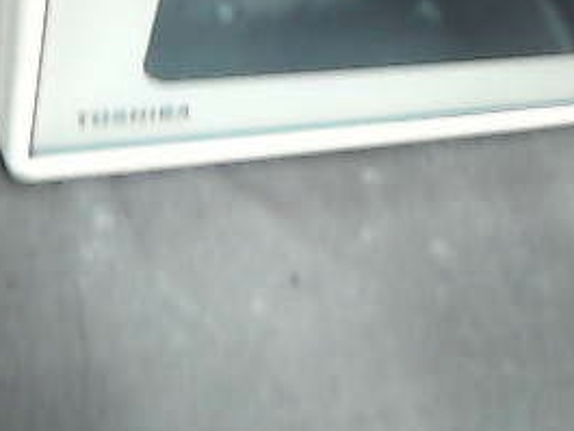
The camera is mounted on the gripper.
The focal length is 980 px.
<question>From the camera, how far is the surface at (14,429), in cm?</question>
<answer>32.8 cm.</answer>
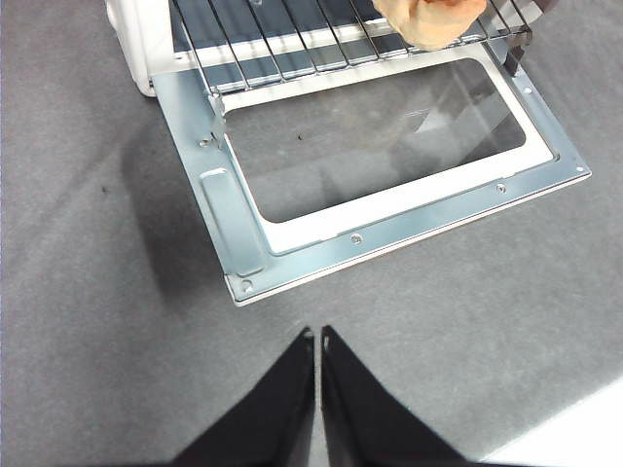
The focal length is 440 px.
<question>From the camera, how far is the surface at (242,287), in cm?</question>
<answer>24.7 cm.</answer>
